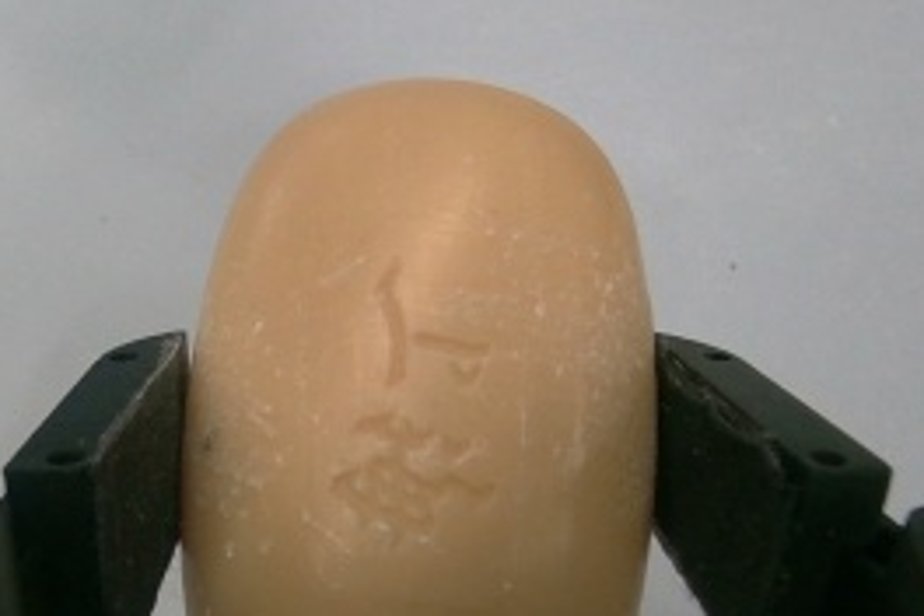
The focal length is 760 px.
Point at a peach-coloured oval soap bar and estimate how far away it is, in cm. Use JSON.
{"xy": [418, 435], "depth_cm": 7.9}
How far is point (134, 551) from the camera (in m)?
0.082
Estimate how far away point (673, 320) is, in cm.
17.1
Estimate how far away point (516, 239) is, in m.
0.086
